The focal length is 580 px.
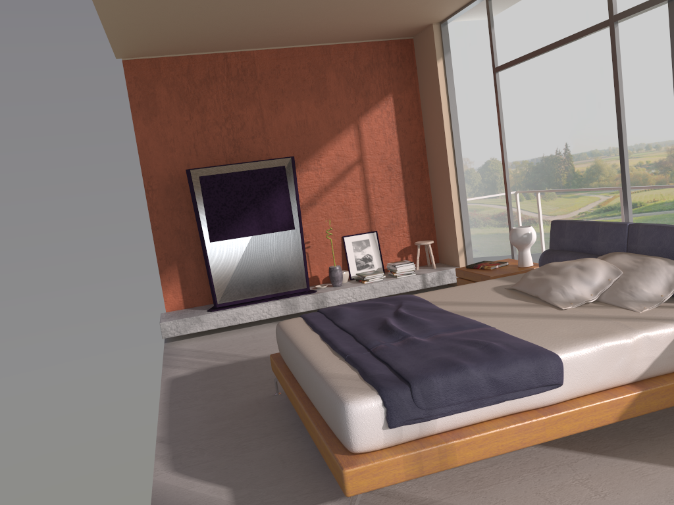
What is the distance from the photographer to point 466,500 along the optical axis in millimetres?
2638

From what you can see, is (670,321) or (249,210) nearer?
(670,321)

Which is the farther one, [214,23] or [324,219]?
[324,219]

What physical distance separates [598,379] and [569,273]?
1.01 m

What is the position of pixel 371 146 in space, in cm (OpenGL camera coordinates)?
(43, 133, -729)

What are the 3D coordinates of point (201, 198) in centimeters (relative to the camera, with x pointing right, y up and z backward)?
(-149, 59, -639)

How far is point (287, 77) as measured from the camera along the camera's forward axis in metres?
6.95

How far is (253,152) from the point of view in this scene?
691 cm

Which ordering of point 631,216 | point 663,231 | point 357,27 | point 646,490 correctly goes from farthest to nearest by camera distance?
1. point 357,27
2. point 631,216
3. point 663,231
4. point 646,490

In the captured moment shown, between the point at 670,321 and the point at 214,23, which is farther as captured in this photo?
the point at 214,23

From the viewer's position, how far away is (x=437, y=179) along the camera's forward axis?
732cm

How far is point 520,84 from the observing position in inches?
876

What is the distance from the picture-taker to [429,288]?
7416 millimetres

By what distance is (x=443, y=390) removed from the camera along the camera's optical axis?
257 cm

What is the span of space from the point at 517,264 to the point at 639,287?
1835 mm

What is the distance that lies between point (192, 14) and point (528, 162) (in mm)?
19458

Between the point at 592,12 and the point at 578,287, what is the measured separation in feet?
68.6

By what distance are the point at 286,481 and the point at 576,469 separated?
4.70ft

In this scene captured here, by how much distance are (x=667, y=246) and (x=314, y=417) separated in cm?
239

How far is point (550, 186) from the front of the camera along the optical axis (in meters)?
22.4

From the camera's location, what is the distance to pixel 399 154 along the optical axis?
24.3ft

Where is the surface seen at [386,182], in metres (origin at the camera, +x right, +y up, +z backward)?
(0.62, 0.89, -7.38)

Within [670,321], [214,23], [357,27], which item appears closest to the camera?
[670,321]
